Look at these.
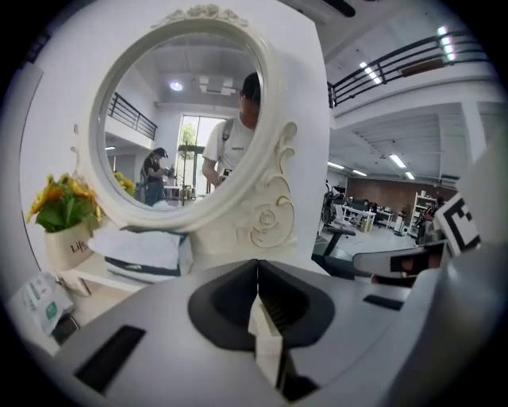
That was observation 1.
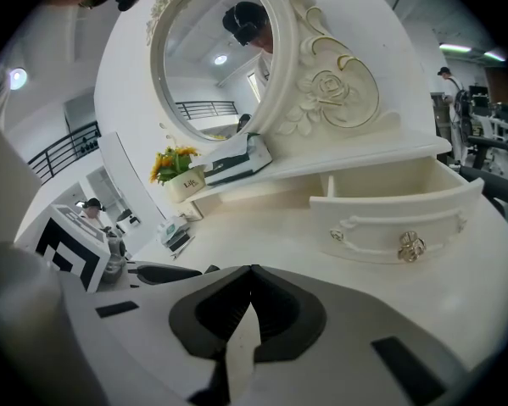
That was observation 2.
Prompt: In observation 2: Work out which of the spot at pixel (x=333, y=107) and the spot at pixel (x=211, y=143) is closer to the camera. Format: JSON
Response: {"answer": "spot at pixel (x=333, y=107)"}

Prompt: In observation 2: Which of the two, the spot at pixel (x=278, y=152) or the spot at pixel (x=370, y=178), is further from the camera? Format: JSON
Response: {"answer": "spot at pixel (x=278, y=152)"}

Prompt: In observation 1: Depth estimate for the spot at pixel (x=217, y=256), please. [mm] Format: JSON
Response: {"answer_mm": 261}

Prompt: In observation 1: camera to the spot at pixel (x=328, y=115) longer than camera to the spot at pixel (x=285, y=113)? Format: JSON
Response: {"answer": true}

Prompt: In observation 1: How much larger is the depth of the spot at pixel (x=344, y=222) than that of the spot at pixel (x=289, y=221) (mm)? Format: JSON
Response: {"answer_mm": 3291}

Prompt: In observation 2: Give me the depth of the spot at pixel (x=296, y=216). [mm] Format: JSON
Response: {"answer_mm": 222}

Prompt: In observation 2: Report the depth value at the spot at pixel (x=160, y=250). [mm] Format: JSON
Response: {"answer_mm": 355}

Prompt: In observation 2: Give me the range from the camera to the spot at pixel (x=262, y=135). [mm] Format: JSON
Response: {"answer_mm": 268}

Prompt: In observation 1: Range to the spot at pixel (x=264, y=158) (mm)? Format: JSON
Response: {"answer_mm": 239}

